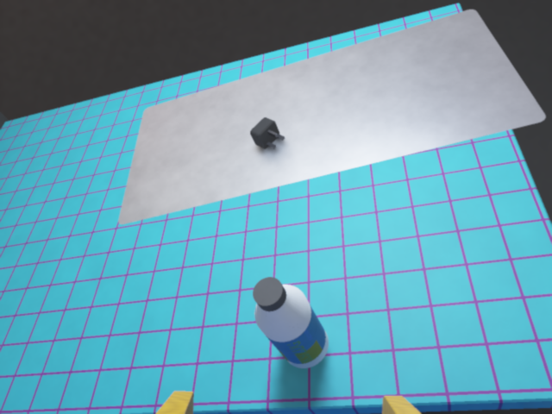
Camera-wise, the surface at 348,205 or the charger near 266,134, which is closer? Looks like the surface at 348,205.
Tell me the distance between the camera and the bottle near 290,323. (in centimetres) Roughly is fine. It's roughly 43cm from the lens.
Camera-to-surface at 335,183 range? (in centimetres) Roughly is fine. Looks like 66cm.
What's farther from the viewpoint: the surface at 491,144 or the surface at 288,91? The surface at 288,91.
